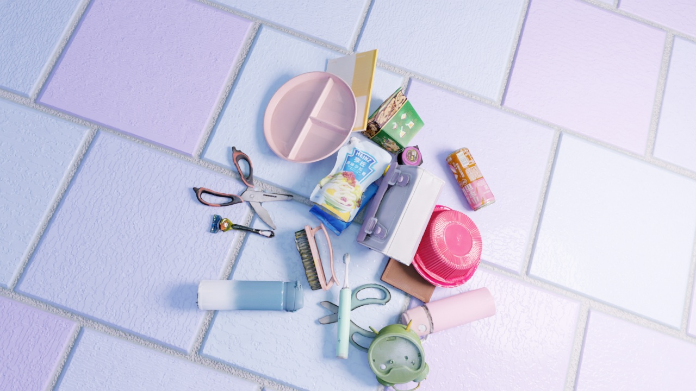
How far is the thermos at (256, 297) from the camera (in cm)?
105.6
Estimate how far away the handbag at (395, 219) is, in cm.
107.9
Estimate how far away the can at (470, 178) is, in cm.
117.3
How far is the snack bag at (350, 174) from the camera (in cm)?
110.1
